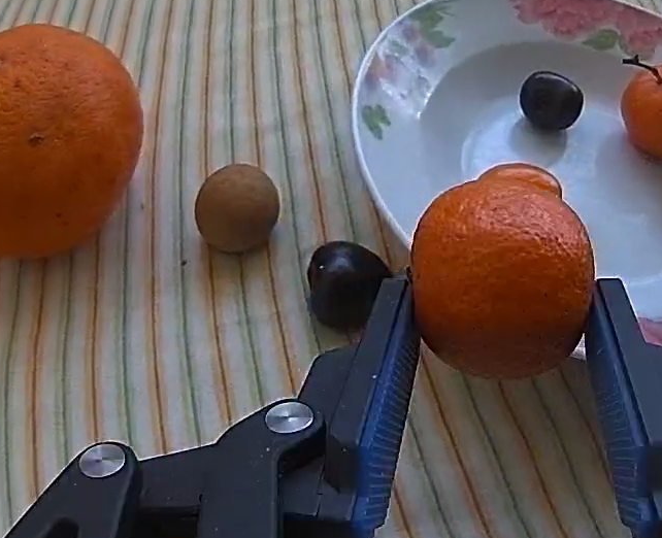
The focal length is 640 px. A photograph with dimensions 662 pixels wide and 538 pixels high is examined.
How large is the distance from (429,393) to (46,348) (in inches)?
4.27

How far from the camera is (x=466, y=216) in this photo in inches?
4.34

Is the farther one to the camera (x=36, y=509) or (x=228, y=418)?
(x=228, y=418)

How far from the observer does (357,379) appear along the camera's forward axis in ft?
0.302

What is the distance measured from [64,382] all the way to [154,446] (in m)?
0.032

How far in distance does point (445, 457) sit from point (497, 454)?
0.54 inches

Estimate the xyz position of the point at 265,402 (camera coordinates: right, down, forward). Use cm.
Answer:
(-1.8, 3.6, 16.6)

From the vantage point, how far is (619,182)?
210 millimetres

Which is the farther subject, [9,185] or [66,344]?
[66,344]

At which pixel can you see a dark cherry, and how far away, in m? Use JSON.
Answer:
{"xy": [344, 286], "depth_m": 0.171}

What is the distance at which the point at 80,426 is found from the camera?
158mm

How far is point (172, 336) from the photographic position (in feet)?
0.578

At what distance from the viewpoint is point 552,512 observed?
150mm

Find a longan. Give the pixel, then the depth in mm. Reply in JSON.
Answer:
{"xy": [238, 206], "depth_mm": 181}

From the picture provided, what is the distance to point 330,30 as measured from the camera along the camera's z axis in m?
0.258

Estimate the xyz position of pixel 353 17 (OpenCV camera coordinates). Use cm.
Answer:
(0.7, -11.0, 26.4)

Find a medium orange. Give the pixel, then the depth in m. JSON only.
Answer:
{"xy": [502, 280], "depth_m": 0.103}

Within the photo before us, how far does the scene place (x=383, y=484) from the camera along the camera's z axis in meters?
0.083

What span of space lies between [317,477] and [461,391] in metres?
0.097

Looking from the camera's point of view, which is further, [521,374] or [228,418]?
[228,418]
